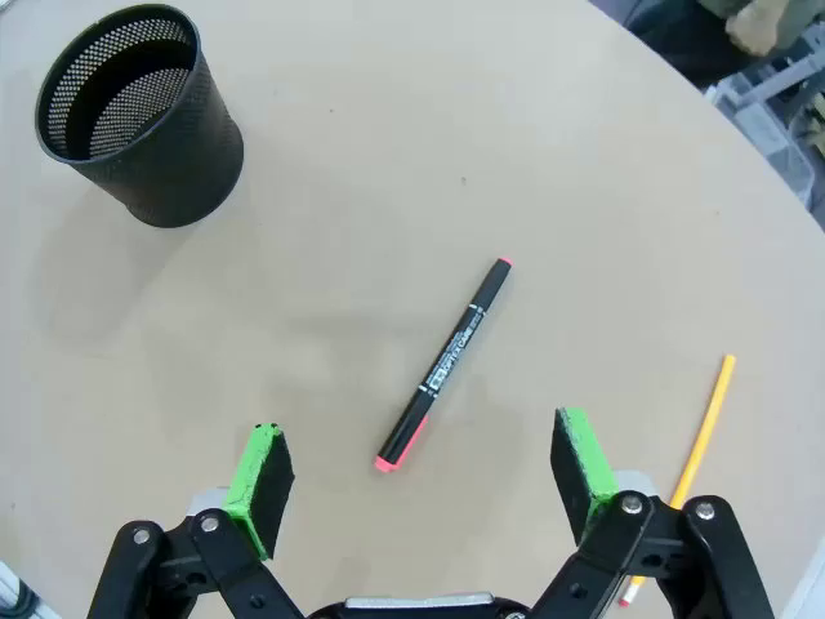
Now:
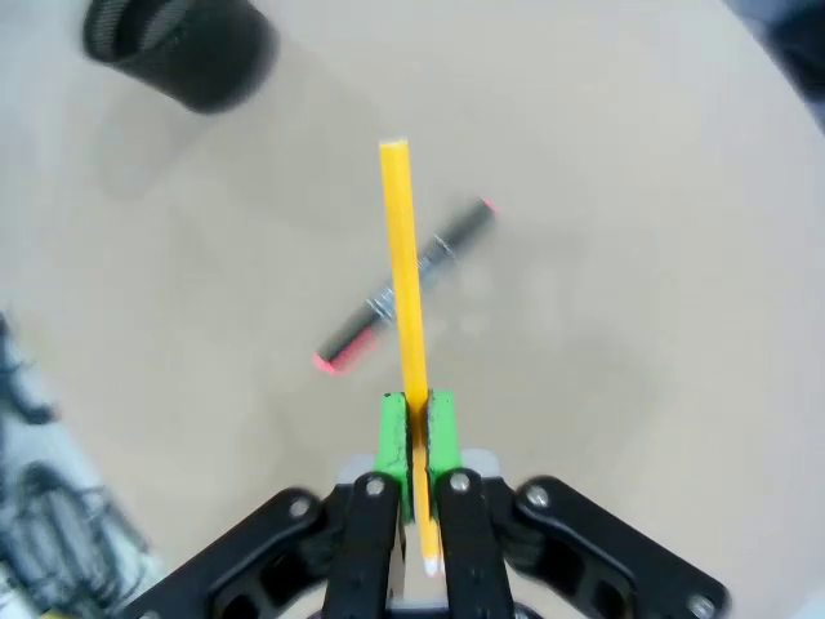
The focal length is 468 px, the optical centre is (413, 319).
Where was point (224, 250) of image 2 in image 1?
[237, 375]
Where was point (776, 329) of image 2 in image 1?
[751, 296]
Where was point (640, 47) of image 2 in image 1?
[586, 86]
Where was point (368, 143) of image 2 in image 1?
[373, 225]
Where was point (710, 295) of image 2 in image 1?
[698, 286]
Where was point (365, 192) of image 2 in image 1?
[384, 276]
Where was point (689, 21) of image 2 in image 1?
[615, 53]
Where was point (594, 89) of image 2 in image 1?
[562, 132]
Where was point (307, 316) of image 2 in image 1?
[355, 422]
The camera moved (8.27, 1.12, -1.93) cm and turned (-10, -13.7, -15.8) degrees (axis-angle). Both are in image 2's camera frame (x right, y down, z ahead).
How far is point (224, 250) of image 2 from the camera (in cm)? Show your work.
Same point in image 1: (237, 375)
Lens distortion: too large to triangulate
Depth by eye ≈ 27.1 cm
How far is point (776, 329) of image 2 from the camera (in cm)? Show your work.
Same point in image 1: (751, 296)
Lens distortion: too large to triangulate
Depth by eye ≈ 23.9 cm
